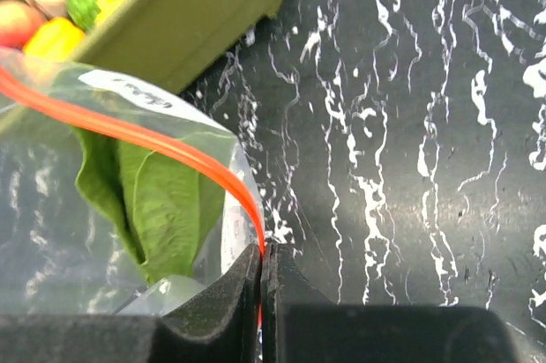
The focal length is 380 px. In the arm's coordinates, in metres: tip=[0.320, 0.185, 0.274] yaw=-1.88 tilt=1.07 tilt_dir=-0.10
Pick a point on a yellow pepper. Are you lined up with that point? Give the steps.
Yellow pepper: pixel (56, 38)
Where the gripper would land if it went straight down: (359, 260)
Gap right in the picture ≈ -0.317 m
Gap up in the picture ≈ 0.253 m
Picture right, in the arm's axes = (cos(yaw), sin(yaw)) = (cos(-1.88), sin(-1.88)) = (-0.304, -0.953)
Picture up, in the arm's axes = (-sin(yaw), cos(yaw)) = (0.953, -0.304)
Move = gap right × picture right + gap up × picture up = -0.317 × (-0.304, -0.953) + 0.253 × (0.953, -0.304) = (0.337, 0.225) m
Goal = tip + move = (0.320, 0.185) + (0.337, 0.225) = (0.657, 0.410) m
Distance to move = √(0.337² + 0.225²) = 0.405 m
Lined up (within 0.02 m)? 0.405 ≥ 0.02, so no
